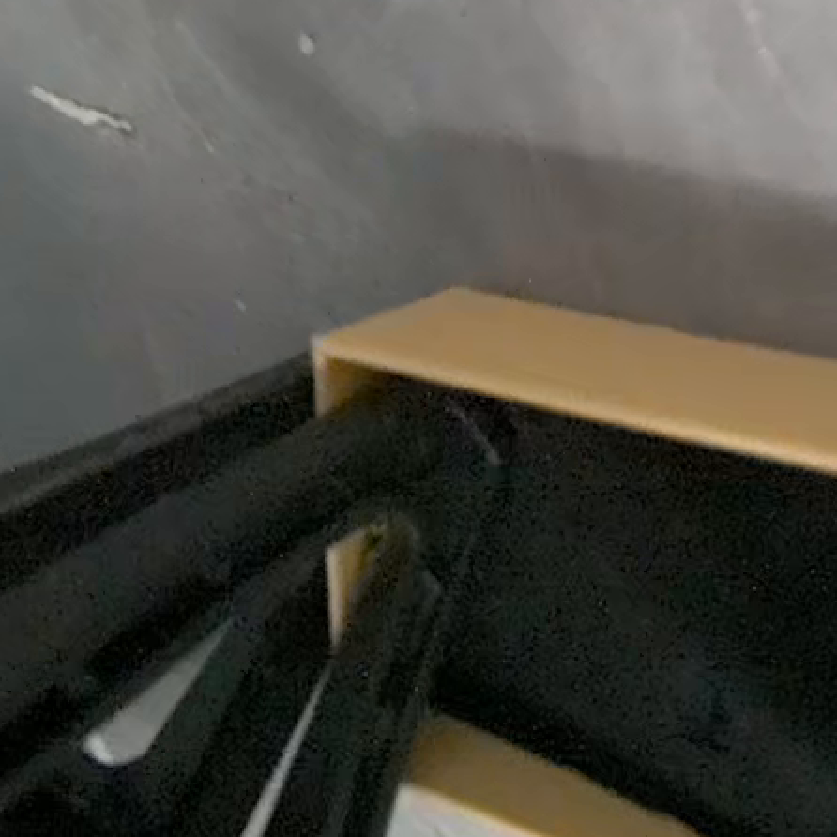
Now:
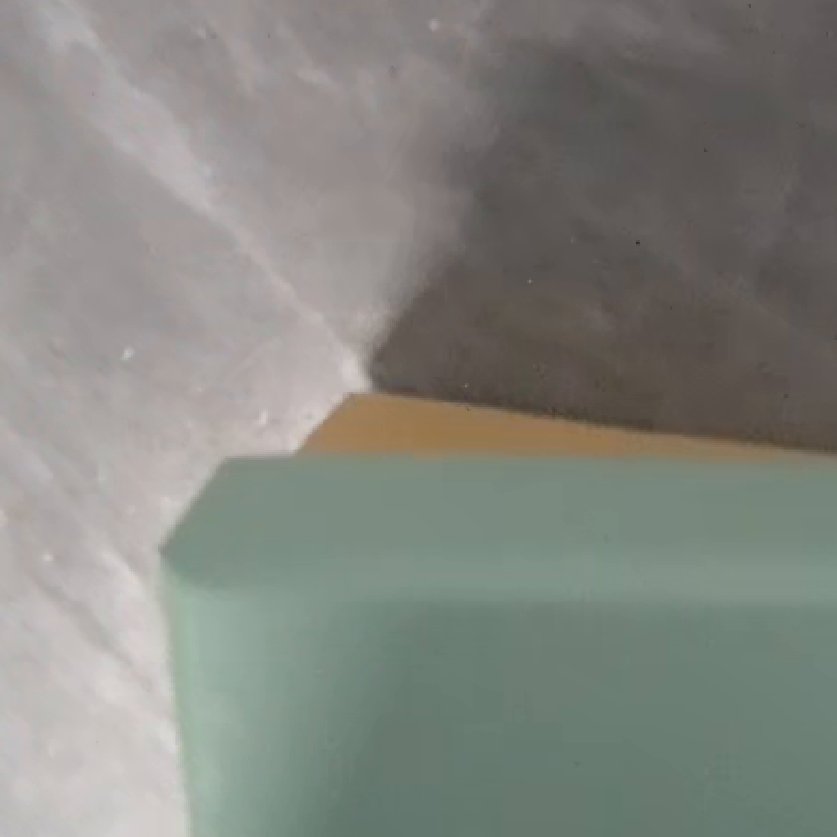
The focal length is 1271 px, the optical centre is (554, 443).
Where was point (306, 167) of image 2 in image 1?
out of view
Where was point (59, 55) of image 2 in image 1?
out of view
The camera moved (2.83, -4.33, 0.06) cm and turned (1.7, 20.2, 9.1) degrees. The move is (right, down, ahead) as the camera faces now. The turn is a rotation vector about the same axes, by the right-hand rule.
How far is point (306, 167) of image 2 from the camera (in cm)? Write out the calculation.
Same point in image 1: out of view, so can't triangulate
Estimated depth ≈ 10.5 cm
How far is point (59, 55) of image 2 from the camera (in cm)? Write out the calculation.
Same point in image 1: out of view, so can't triangulate
Estimated depth ≈ 10.5 cm
